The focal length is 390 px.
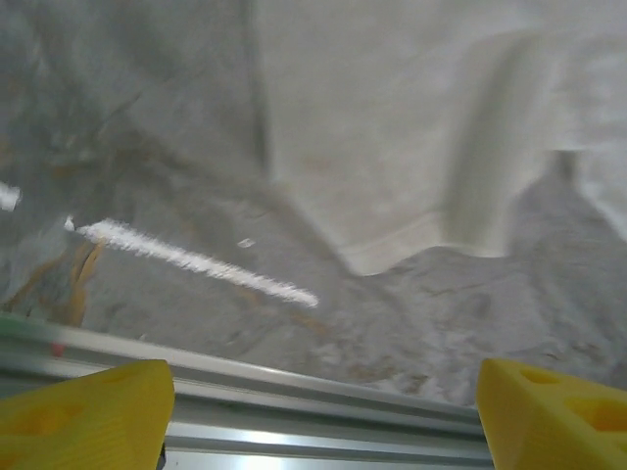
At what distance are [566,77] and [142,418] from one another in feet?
0.787

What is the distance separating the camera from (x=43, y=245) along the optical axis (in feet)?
0.447

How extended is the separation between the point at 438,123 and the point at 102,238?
15.3 centimetres

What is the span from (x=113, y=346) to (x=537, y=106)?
23.7cm

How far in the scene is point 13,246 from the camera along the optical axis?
0.133m

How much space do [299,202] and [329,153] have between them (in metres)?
0.025

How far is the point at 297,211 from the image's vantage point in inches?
6.72

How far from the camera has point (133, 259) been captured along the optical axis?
0.496 ft

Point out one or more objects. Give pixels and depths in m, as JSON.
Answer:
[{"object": "metal rail", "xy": [313, 392], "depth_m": 0.223}, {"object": "off-white shirt", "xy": [392, 127], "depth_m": 0.172}]

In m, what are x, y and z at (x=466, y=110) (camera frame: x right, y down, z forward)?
(0.072, -0.061, 0.185)

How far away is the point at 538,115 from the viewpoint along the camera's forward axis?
0.204 meters

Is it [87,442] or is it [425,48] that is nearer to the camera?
[87,442]

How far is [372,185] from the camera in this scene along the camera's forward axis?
18.1cm

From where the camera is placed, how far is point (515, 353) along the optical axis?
0.299 meters

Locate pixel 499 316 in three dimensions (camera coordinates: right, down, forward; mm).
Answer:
(127, 57, 269)

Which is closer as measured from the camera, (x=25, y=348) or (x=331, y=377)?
(x=25, y=348)

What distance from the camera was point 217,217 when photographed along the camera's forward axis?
157mm

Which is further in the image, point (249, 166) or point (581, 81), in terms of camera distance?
point (581, 81)
